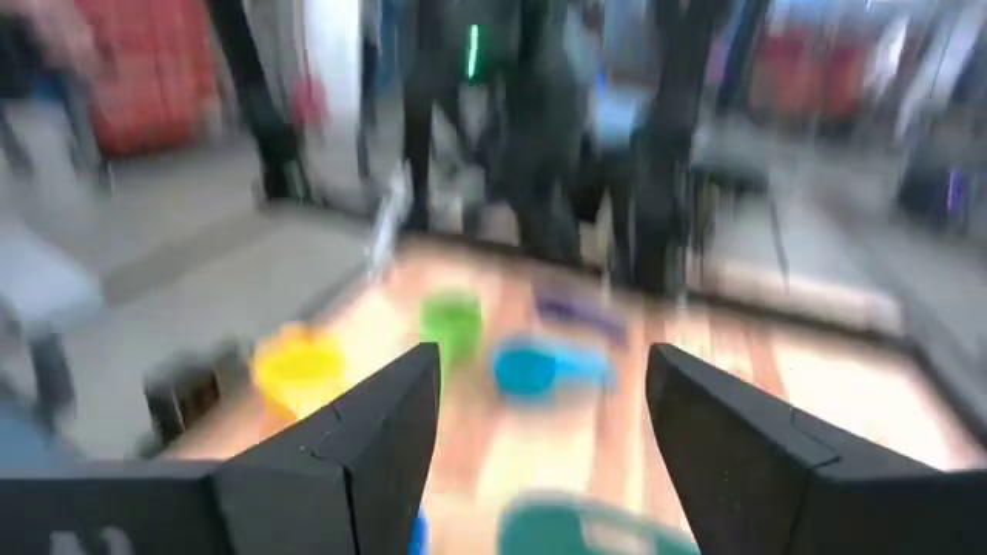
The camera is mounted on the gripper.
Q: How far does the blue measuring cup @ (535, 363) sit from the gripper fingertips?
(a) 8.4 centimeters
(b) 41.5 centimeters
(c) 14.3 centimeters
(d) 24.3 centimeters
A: b
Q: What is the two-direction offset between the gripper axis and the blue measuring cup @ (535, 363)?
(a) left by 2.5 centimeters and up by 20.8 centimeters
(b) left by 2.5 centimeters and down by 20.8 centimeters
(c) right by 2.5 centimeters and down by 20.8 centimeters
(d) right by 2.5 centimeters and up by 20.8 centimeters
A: c
